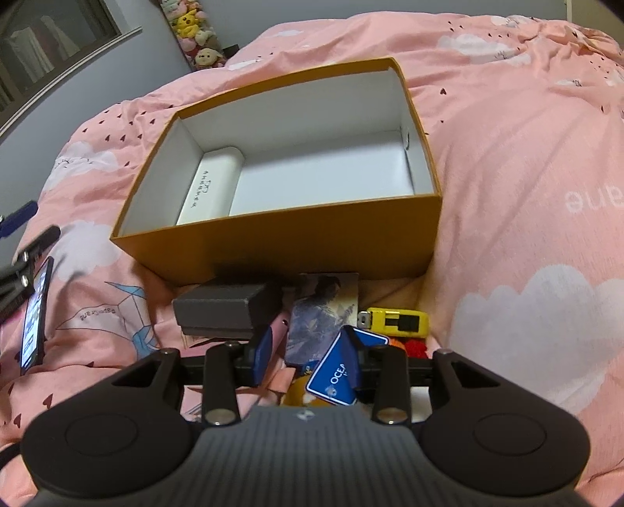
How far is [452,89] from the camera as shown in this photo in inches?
14.09

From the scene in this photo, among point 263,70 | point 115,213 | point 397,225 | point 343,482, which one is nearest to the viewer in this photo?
point 343,482

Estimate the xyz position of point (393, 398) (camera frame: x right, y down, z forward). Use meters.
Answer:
(0.021, 0.033, 0.065)

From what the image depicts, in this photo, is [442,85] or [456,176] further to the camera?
[442,85]

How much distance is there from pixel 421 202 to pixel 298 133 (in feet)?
0.838

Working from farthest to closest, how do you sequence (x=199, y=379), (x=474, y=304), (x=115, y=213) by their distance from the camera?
(x=115, y=213) → (x=474, y=304) → (x=199, y=379)

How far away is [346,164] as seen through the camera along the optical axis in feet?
1.129

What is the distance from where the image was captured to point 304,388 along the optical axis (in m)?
0.182

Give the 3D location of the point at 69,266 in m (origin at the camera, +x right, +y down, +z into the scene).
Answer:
(-0.263, 0.003, 0.244)

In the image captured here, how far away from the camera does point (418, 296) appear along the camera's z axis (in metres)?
0.242

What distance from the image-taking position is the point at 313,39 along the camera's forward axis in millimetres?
558

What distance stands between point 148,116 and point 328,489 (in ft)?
2.147

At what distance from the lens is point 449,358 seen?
0.265ft

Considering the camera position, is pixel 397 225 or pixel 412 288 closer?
pixel 397 225

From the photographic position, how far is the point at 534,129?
17.1cm

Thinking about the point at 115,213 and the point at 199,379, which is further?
the point at 115,213

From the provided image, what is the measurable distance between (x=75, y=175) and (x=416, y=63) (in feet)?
2.051

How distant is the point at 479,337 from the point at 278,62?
1.994ft

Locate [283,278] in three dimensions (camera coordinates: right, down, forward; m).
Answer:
(-0.022, 0.013, 0.273)

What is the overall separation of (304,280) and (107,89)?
5.408 feet

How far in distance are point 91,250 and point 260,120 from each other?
0.265 metres

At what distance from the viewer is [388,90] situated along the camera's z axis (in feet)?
0.956

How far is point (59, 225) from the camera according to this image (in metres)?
0.299
